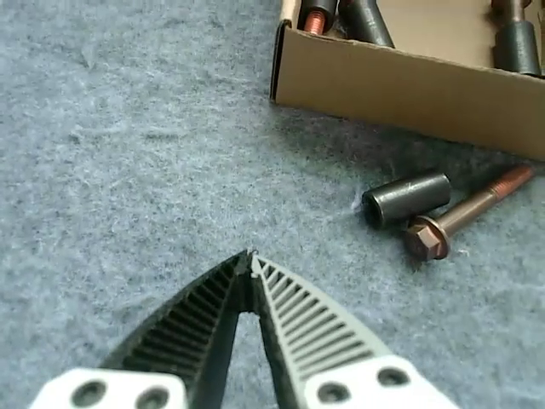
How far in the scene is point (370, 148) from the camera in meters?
0.186

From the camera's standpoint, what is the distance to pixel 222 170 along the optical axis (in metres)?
0.177

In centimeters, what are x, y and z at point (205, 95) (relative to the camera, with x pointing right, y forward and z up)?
(-3.3, 19.0, 5.4)

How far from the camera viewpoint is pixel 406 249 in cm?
17.1

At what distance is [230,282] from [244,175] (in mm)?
73

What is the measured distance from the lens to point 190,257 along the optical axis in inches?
6.41

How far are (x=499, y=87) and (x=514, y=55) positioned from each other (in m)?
0.060

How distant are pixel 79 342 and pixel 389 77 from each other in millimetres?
162

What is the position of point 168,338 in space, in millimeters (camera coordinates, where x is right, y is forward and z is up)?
(-24, 91, -31)

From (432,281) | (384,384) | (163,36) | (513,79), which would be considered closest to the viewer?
(384,384)

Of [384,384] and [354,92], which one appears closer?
[384,384]

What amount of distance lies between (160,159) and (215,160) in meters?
0.025

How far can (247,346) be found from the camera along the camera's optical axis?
0.500 feet

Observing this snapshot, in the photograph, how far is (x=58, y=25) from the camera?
0.650ft

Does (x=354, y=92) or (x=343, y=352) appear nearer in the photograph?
(x=343, y=352)

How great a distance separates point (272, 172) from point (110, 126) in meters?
0.079

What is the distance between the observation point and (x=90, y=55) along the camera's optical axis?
0.193 m

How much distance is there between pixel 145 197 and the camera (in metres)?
0.170

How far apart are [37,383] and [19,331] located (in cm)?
2.1

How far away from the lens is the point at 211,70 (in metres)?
0.195

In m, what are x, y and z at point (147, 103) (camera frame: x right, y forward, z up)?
(-0.060, 0.186, 0.049)

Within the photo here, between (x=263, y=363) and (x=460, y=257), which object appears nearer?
(x=263, y=363)

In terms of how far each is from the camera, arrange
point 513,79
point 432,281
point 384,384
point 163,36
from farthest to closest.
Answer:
point 163,36 → point 432,281 → point 513,79 → point 384,384
